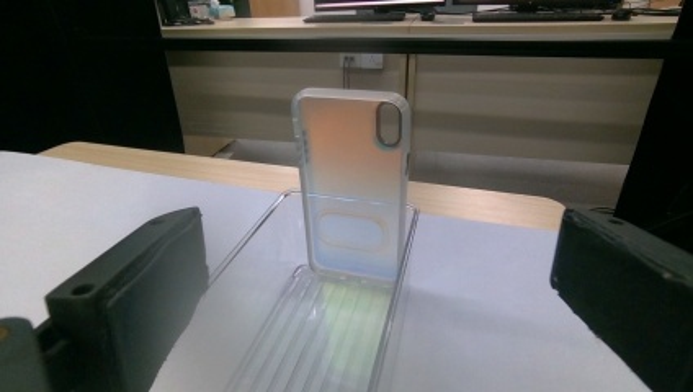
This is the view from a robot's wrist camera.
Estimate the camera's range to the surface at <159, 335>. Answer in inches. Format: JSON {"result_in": 2.7}
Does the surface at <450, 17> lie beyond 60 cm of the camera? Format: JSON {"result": true}
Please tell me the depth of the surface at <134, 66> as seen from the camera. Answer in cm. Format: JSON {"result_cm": 119.1}
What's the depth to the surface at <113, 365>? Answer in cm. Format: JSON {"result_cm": 5.8}
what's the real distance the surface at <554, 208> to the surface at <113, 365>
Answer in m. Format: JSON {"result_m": 0.434}
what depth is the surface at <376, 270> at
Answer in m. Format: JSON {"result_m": 0.271}
